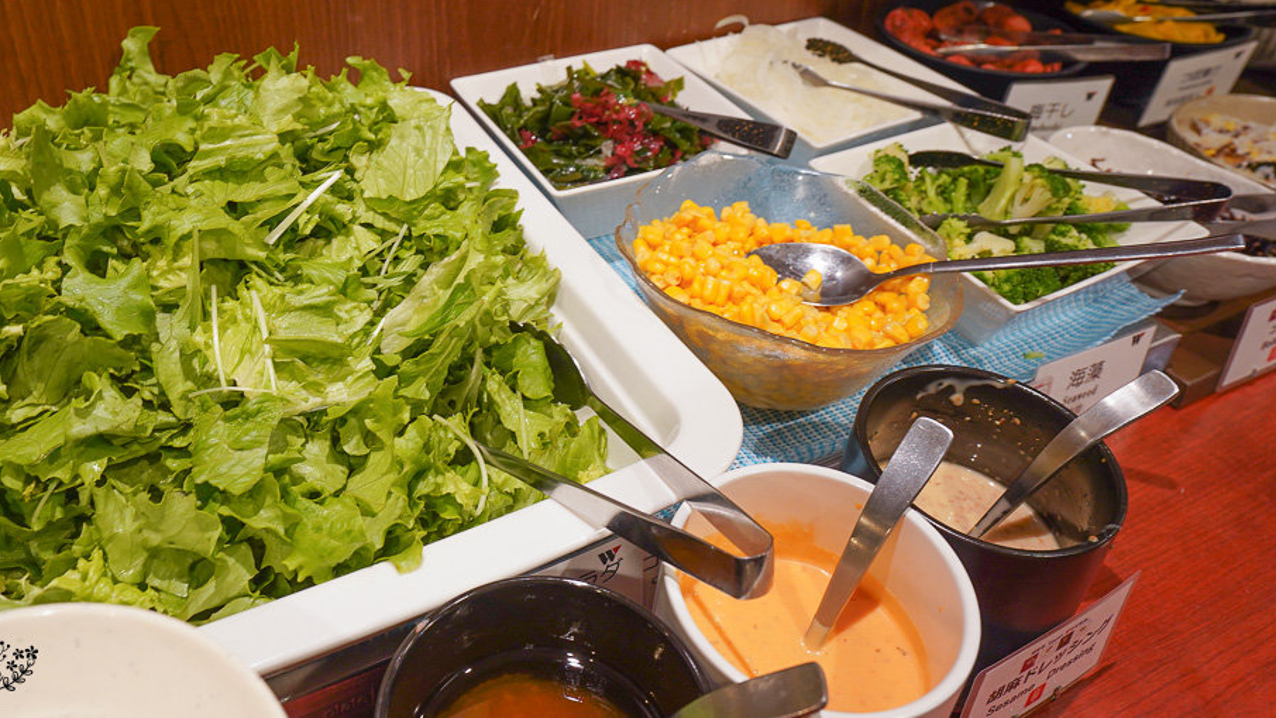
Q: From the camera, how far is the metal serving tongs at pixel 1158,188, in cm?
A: 60.6
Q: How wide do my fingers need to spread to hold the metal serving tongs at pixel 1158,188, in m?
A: 0.030
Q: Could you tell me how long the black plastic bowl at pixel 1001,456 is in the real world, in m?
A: 0.120
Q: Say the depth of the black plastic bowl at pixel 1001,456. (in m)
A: 0.451
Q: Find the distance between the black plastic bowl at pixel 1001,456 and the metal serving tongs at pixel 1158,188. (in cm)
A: 25.7
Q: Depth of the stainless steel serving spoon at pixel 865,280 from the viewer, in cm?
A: 50.5
